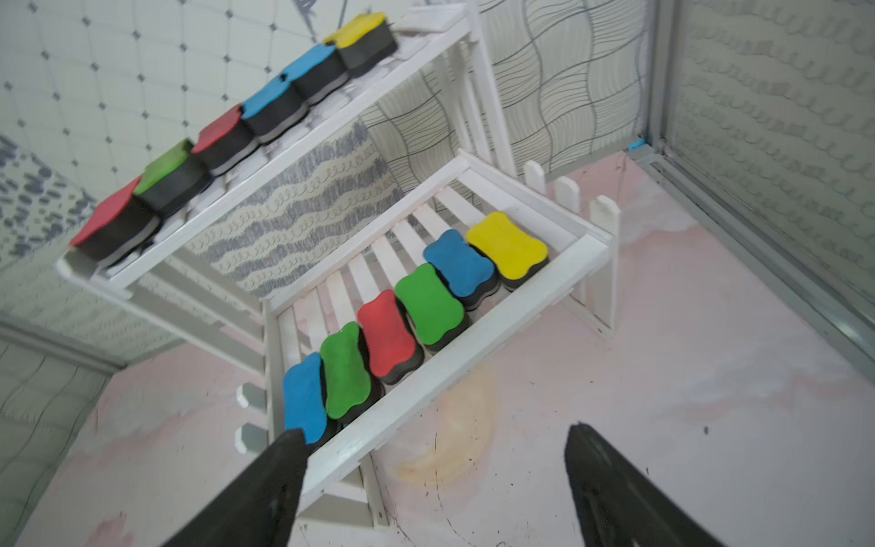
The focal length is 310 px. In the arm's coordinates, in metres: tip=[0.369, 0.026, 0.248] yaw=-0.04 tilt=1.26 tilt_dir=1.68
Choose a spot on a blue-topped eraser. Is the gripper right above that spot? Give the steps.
Blue-topped eraser: at (466, 268)
Where the gripper would land: (548, 530)
Offset right in the image ≈ -0.007 m
Offset up in the image ≈ 0.139 m
Image right, in the arm's axes = (cos(yaw), sin(yaw)) = (cos(-0.04), sin(-0.04)) = (0.999, -0.040)
Image up, in the arm's axes = (-sin(yaw), cos(yaw)) = (0.040, 0.999)
Move = offset right * image right + offset up * image up = -0.007 * (0.999, -0.040) + 0.139 * (0.040, 0.999) = (-0.001, 0.139) m
New position = tip + move = (0.369, 0.026) + (-0.001, 0.139) = (0.368, 0.165) m
Distance to move = sqrt((-0.001)^2 + 0.139^2) = 0.139 m
Lined up (within 0.02 m)? 0.139 >= 0.02, so no
